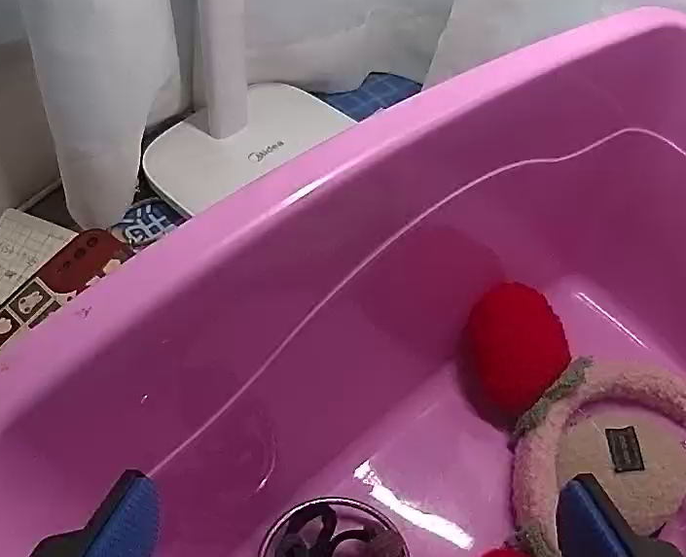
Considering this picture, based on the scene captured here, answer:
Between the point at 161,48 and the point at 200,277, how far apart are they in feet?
0.814

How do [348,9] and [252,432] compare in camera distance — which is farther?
[348,9]

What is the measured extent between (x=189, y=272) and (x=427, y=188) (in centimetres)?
8.5

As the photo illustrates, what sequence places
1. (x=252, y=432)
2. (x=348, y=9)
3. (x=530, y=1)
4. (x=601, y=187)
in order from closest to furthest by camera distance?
(x=252, y=432), (x=601, y=187), (x=530, y=1), (x=348, y=9)

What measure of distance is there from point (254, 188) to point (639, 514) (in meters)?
0.230

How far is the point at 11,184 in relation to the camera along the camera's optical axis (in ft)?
1.203

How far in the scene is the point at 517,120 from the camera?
0.197 m

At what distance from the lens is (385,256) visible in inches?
7.54

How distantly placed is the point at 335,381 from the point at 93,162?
205 millimetres

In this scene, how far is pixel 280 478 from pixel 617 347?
220 mm

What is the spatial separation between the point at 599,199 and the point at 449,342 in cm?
11.6

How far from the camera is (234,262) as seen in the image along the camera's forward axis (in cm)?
13.8

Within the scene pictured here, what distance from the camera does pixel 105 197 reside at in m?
0.351

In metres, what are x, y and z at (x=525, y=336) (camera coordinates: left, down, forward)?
(-0.091, 0.028, 0.287)

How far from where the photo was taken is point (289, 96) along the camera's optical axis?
423mm

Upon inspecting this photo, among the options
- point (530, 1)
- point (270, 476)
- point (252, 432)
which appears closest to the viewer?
point (252, 432)

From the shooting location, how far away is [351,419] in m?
0.266

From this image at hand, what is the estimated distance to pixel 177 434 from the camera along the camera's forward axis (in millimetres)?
162

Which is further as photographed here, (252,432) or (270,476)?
(270,476)

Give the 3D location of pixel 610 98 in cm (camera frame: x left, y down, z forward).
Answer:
(-11.9, -8.3, 24.1)

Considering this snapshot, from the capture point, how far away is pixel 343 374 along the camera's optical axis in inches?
8.95

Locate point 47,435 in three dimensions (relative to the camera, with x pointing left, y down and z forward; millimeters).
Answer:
(66, 34, 118)

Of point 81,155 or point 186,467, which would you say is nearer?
point 186,467
